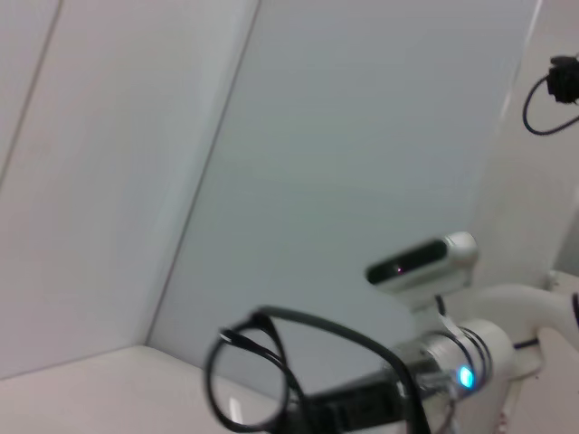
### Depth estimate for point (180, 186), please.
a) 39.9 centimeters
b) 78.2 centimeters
b

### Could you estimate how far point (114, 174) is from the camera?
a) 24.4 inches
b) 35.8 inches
a

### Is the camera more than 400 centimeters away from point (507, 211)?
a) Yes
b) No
b

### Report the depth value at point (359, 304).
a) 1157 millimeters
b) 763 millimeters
b

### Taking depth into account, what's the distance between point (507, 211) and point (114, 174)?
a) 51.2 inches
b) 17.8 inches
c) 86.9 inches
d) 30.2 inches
a

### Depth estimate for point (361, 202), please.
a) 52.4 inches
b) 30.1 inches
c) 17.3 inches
b

